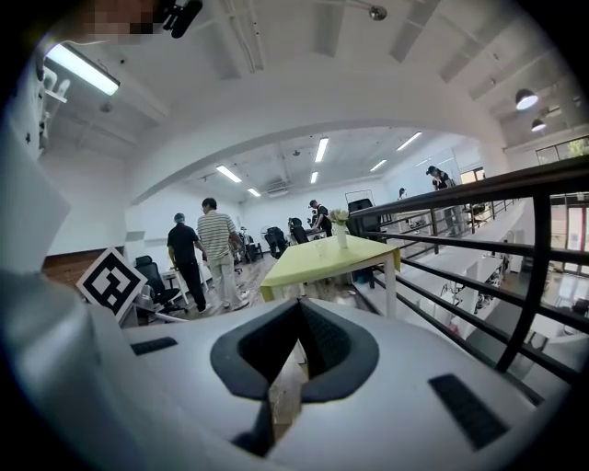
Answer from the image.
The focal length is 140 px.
Determine whether the spot at (317, 190) or the spot at (216, 309) is closer to the camera.

the spot at (216, 309)

Next: the spot at (213, 128) or the spot at (190, 195), which is closer to the camera?

the spot at (213, 128)

What is the direct line distance between the spot at (230, 279) and the spot at (213, 128)?

2.27 m

Report the depth value at the spot at (273, 193).

5.83 m

I need to know: is the spot at (282, 117) over 0.6 m from the camera? (Y/N)

Y

Estimate how far from the lens the spot at (230, 279) is.

2.16 m

